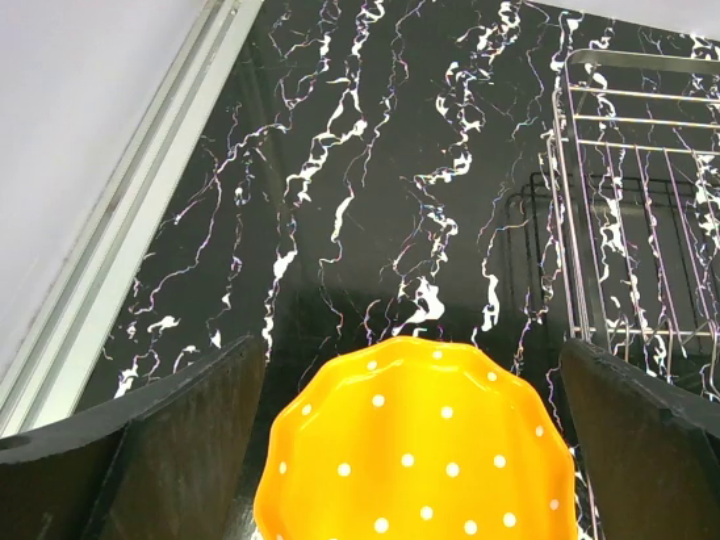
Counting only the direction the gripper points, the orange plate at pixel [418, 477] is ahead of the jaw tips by 37 mm.
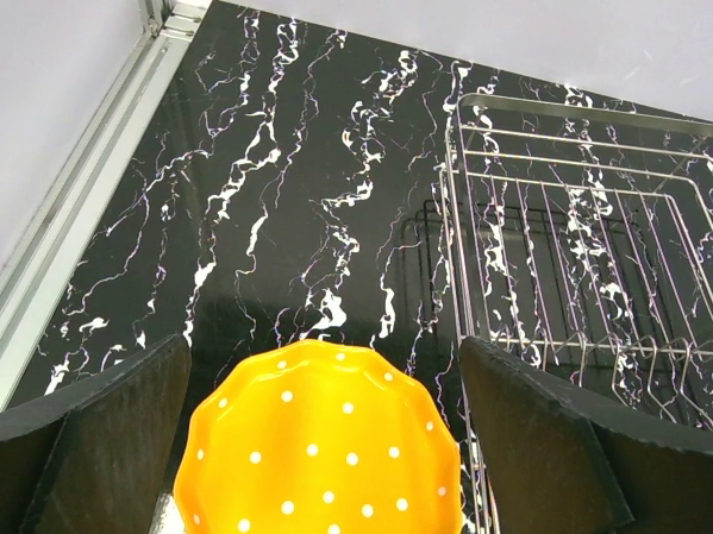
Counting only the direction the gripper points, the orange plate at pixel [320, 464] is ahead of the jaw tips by 38 mm.
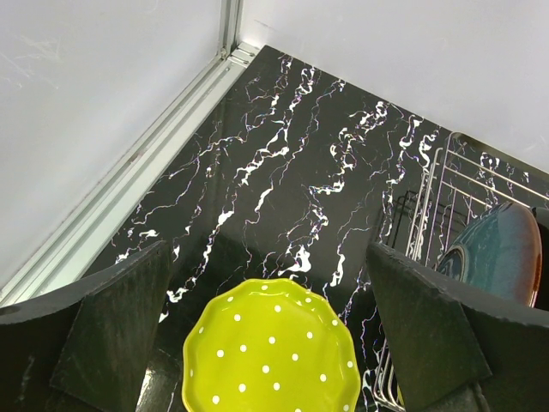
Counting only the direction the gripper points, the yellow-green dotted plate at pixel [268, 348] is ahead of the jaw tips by 42 mm.
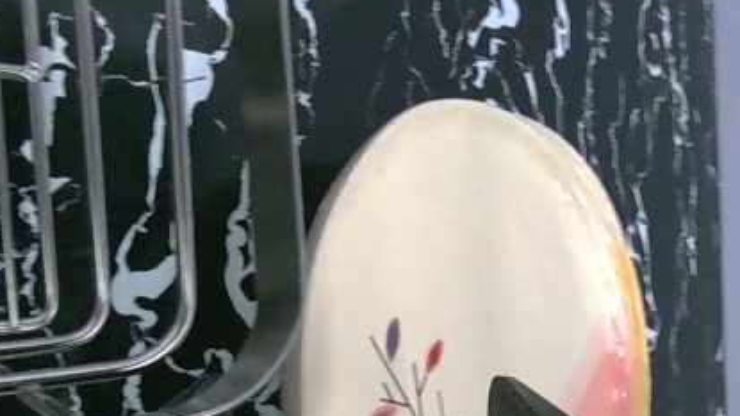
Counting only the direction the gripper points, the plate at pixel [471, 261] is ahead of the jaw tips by 89 mm.
